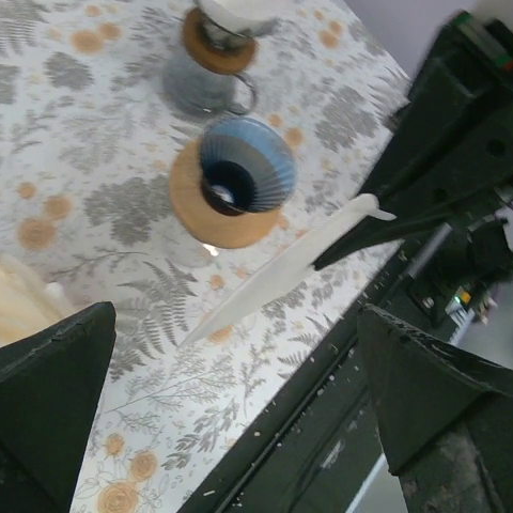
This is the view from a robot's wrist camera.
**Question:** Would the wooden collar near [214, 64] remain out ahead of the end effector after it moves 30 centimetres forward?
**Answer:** yep

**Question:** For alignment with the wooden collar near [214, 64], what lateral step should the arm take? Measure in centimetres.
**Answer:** Maybe 3.1 centimetres left.

